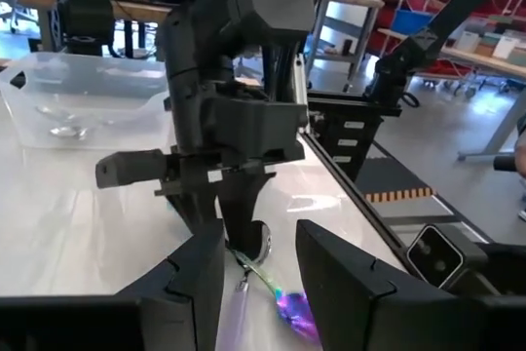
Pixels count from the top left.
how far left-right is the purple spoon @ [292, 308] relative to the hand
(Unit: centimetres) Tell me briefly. The left/right gap between the gripper fingers and the purple spoon @ [292, 308] measures 3.9 cm right.
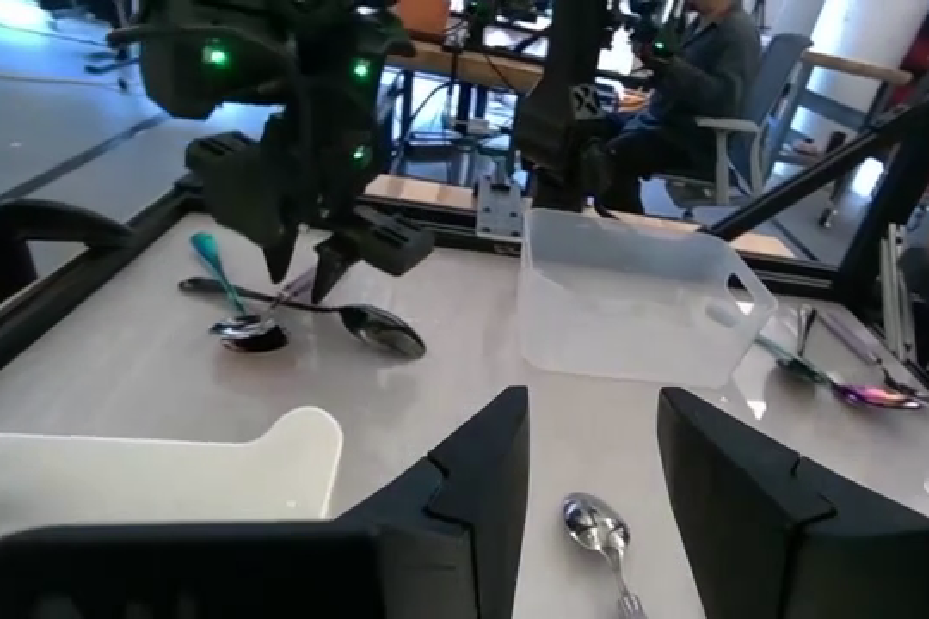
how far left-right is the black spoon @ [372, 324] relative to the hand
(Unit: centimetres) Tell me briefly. The left/right gap between the gripper fingers and the black spoon @ [372, 324] measures 14.2 cm left.
